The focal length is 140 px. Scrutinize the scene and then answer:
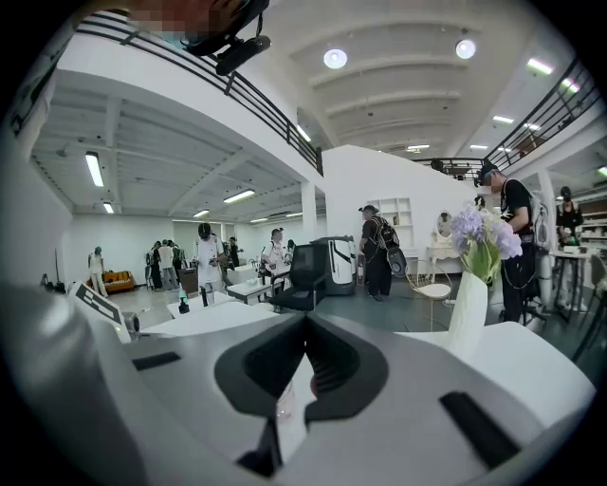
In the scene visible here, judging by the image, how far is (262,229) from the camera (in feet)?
25.46

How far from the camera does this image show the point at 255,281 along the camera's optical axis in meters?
1.95

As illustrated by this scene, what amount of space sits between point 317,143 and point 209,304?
24.475 feet

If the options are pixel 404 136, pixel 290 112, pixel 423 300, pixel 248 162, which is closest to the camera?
pixel 423 300

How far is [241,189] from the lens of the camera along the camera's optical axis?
3824 mm

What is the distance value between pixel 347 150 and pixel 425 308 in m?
4.11

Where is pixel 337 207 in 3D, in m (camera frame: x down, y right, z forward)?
(-0.956, 0.870, 3.822)

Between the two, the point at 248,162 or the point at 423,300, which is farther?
the point at 248,162

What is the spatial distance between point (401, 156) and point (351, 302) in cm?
854.3

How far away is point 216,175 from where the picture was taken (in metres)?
2.50

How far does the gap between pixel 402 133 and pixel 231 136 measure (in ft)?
26.25

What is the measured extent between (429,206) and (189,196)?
6.20 m

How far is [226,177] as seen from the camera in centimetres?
274.0

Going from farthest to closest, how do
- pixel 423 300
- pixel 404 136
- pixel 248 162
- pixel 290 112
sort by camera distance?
pixel 404 136 → pixel 290 112 → pixel 248 162 → pixel 423 300

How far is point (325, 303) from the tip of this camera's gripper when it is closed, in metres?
2.48

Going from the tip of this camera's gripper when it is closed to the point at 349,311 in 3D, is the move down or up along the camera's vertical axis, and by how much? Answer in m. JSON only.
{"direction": "down", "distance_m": 1.014}

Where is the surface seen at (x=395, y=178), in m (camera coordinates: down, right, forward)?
(-1.559, 2.227, 3.022)

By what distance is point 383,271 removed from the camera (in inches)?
91.47

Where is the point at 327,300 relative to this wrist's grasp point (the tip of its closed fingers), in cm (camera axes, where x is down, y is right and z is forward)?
(98.8, 40.5, 233.8)

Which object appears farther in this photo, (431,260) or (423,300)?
(431,260)

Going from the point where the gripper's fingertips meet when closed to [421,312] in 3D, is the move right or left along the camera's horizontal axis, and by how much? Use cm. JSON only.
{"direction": "right", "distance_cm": 170.4}

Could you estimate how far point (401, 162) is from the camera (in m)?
2.93

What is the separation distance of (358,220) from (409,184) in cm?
155.3

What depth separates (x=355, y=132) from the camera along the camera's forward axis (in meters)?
5.71

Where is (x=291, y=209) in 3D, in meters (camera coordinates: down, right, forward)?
(-1.477, -0.618, 6.310)

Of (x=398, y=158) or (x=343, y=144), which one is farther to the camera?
(x=343, y=144)

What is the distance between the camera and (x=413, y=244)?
2.90 metres
